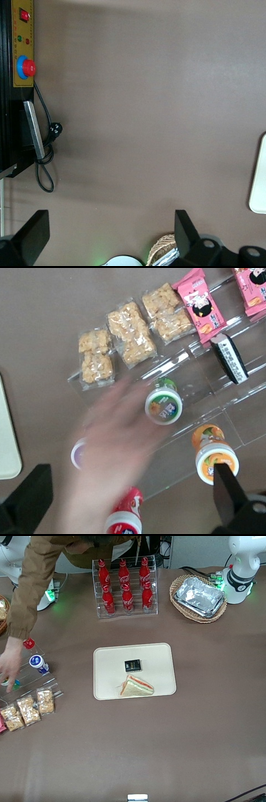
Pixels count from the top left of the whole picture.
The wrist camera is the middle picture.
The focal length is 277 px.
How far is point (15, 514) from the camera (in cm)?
10.4
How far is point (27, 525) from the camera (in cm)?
11.1
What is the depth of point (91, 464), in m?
0.318
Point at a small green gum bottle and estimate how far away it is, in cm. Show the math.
Pixel: (164, 401)
Opposite edges: (150, 393), (181, 412)
Apparent size = sqrt((181 - 150)**2 + (412 - 393)**2) = 36 px
Physical size ~ 5.5 cm
Depth = focal length * physical size / apparent size = 277 * 5.5 / 36 = 42.3 cm
